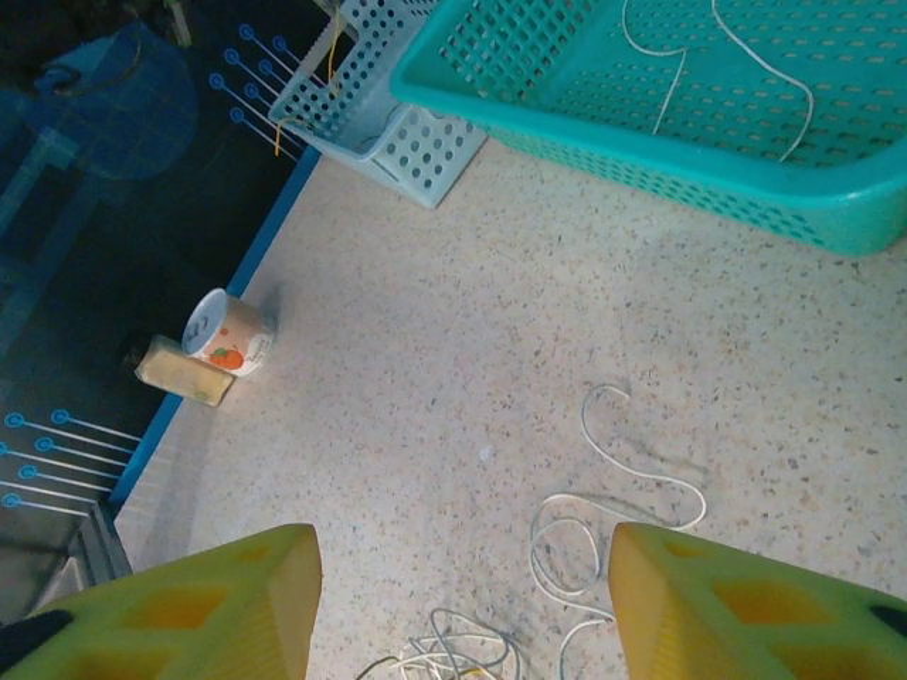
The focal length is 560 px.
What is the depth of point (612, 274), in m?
0.336
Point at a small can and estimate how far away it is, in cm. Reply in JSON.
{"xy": [228, 333], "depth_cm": 53.6}
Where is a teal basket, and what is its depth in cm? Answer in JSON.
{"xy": [546, 74], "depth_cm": 43.5}
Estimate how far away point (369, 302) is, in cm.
49.2
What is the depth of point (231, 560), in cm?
7.7
